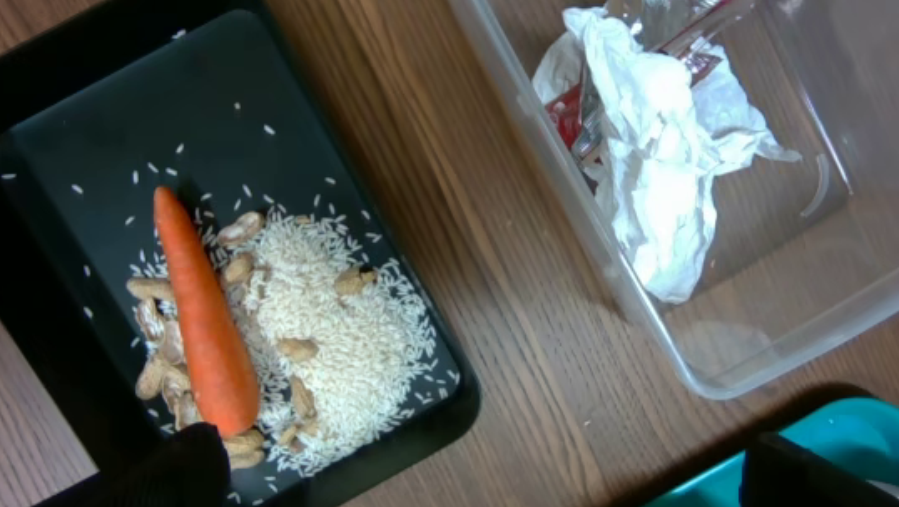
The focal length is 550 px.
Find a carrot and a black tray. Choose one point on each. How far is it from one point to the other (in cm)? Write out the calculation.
Carrot: pixel (214, 350), depth ≈ 27.9 cm
Black tray: pixel (111, 91), depth ≈ 29.1 cm
Offset across the image ≈ 15.2 cm
Depth offset = 29.1 - 27.9 = 1.2 cm
Distance = sqrt(offset across the image^2 + depth offset^2) = sqrt(15.2^2 + 1.2^2) = 15.2 cm
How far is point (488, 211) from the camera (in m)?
0.312
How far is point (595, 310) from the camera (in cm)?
32.0
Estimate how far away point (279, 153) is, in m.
0.299
